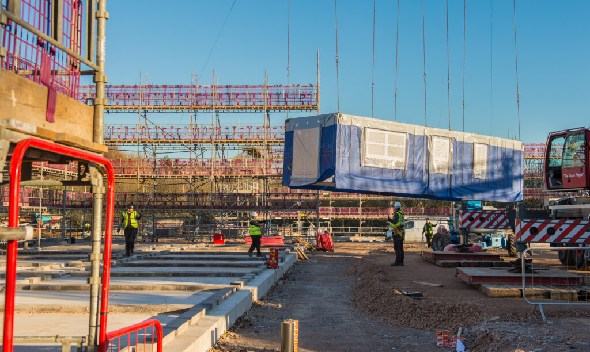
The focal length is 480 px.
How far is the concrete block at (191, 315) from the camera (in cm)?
645.3
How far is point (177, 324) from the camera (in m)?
5.766
